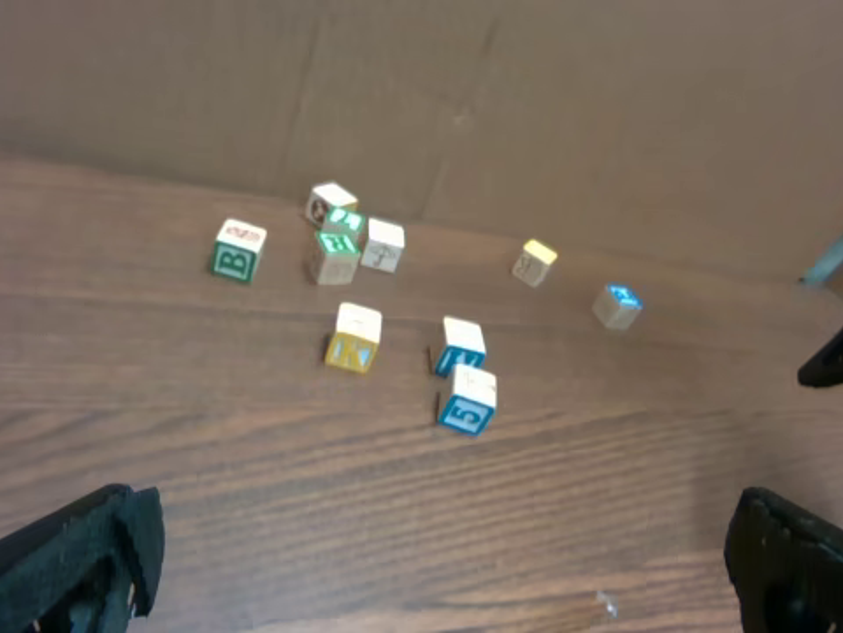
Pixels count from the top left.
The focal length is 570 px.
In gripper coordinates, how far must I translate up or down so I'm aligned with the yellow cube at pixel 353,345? Move the gripper 0.108 meters down.
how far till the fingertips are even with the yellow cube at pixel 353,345 0.256 meters.
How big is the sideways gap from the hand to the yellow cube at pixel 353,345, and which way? Just about 0.045 meters to the left.
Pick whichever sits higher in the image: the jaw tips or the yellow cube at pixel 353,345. The yellow cube at pixel 353,345 is higher in the image.
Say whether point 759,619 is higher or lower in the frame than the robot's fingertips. Point 759,619 is lower in the frame.
